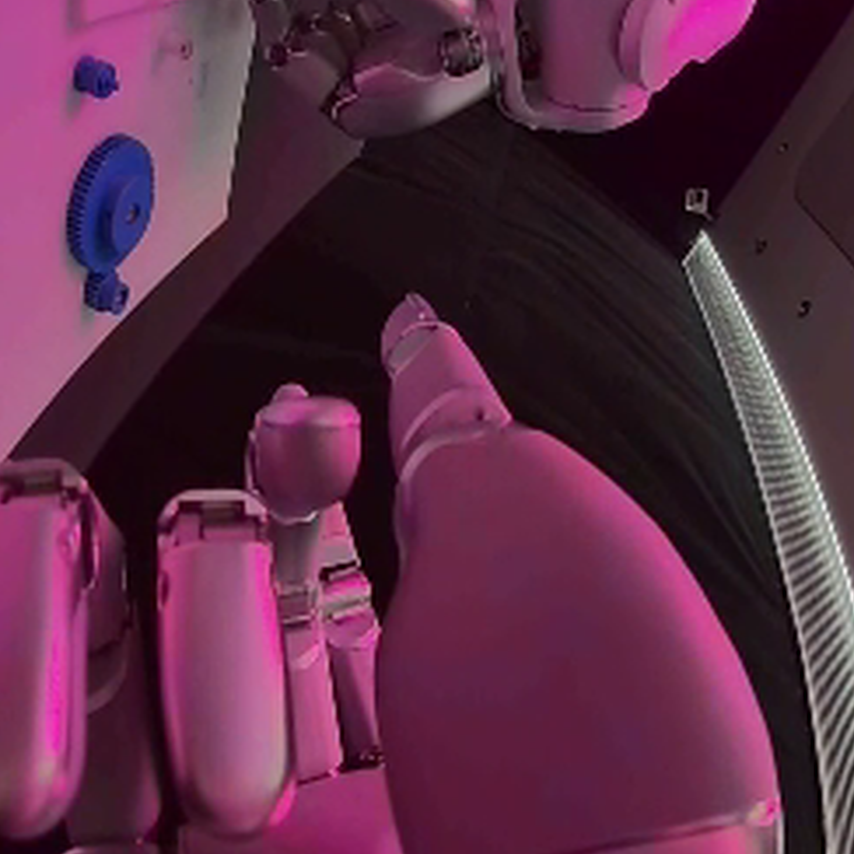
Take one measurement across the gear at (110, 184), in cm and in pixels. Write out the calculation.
Physical size ≈ 5.7 cm
Edge pixels: (110, 138), (110, 271)
Size in pixels = 271 - 138 = 133 px
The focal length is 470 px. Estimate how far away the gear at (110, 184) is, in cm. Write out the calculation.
Depth = focal length × physical size / size in pixels = 470 × 5.7 / 133 = 20.1 cm
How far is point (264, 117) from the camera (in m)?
0.344
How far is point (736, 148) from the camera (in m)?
2.240
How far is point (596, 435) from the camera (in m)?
1.075
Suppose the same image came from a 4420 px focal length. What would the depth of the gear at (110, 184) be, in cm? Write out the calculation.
Depth = focal length × physical size / size in pixels = 4420 × 5.7 / 133 = 189.4 cm
